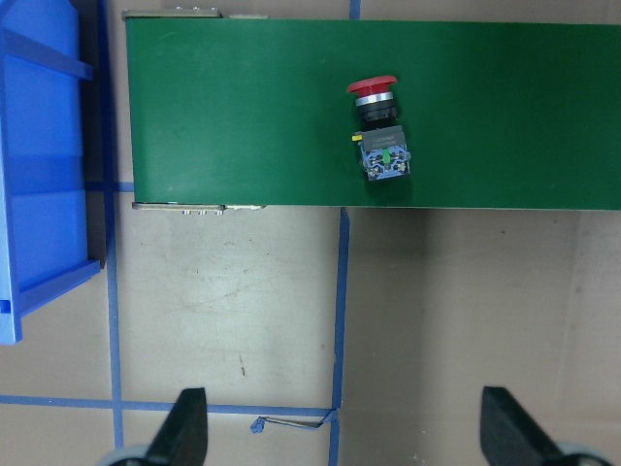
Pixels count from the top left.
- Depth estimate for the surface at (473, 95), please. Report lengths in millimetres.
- 370 mm
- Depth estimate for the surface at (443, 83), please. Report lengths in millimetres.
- 369 mm
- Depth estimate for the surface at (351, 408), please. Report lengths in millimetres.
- 490 mm
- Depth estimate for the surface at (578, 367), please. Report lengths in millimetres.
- 480 mm
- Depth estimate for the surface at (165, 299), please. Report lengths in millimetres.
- 472 mm
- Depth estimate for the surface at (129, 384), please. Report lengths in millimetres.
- 489 mm
